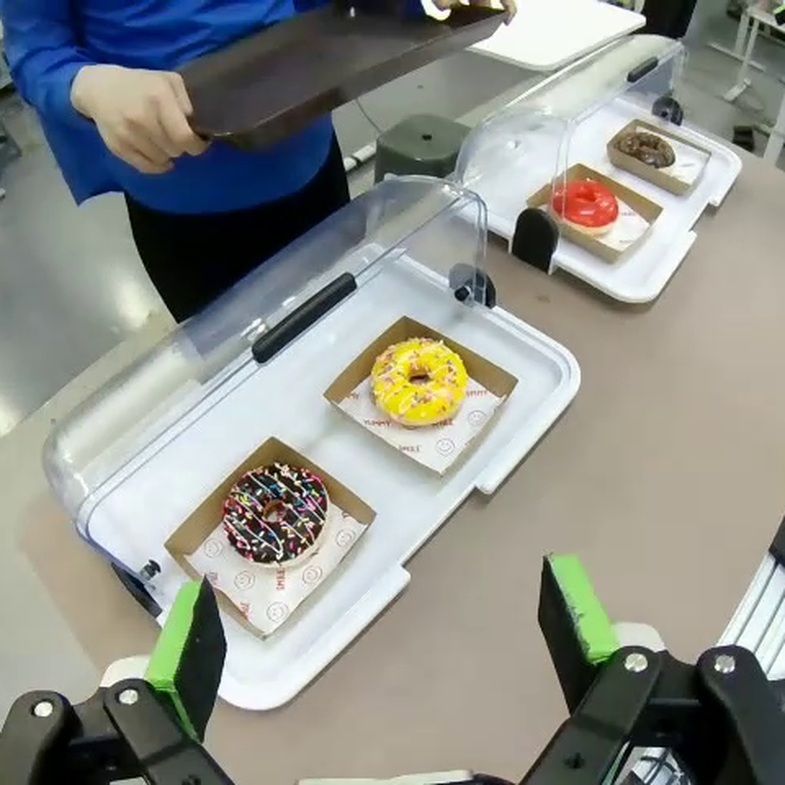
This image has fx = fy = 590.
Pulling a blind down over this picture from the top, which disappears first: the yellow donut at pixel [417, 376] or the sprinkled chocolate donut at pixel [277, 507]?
the yellow donut
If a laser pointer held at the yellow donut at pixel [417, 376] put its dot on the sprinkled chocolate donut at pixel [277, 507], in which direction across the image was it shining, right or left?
left
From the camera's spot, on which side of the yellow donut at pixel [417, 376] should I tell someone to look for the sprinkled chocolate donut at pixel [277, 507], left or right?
left
